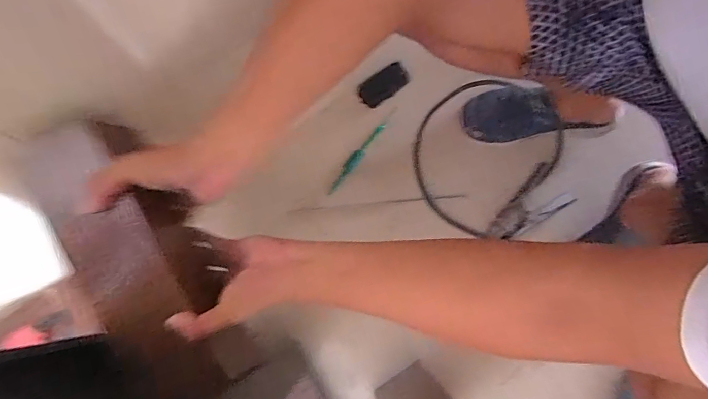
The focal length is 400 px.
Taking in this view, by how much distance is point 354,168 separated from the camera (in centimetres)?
74.4

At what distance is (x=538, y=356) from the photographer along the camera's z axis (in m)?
0.317

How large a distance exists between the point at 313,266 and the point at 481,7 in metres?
0.314

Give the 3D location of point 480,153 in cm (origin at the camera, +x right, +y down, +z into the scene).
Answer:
(23.5, -8.6, 73.5)

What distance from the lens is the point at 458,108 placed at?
0.738m

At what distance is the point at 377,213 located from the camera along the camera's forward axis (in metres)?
0.727

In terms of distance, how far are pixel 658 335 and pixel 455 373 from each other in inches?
17.42

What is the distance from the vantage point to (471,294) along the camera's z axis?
327mm

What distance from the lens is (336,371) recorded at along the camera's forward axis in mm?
662

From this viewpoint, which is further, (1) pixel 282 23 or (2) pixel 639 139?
(2) pixel 639 139

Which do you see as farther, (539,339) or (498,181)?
(498,181)

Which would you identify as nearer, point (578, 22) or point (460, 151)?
point (578, 22)

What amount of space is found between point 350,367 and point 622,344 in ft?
1.569

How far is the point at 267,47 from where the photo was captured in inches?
13.66

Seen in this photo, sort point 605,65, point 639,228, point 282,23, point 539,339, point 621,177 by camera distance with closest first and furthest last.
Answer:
point 539,339, point 282,23, point 605,65, point 639,228, point 621,177

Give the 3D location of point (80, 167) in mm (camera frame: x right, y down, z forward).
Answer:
(-278, -32, 397)

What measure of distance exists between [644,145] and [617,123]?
58 mm

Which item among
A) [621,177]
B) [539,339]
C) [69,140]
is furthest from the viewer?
[621,177]

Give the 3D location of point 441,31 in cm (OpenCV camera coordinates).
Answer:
(9.7, -18.7, 43.8)

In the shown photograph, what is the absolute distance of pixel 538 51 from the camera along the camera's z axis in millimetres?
435

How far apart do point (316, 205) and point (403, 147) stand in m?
0.195

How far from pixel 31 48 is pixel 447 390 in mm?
668

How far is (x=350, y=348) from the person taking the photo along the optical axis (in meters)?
0.681
